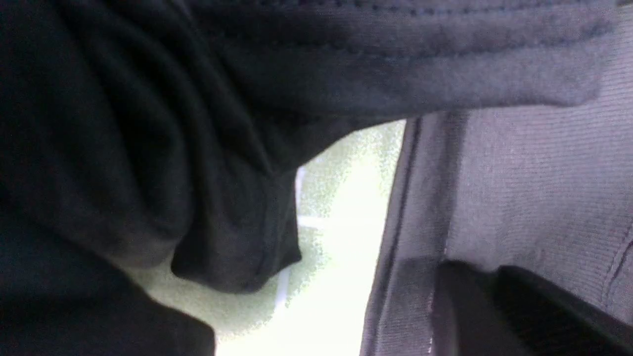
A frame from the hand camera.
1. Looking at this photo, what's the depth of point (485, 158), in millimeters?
105 mm.
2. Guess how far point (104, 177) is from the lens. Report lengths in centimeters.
7.3 cm from the camera.
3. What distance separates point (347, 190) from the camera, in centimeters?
11.0 cm from the camera.
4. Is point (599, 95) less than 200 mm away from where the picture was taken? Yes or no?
yes
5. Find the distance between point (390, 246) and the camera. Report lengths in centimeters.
The camera is 11.1 cm from point (390, 246).
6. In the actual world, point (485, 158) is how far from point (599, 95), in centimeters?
Straight line: 2.8 cm.
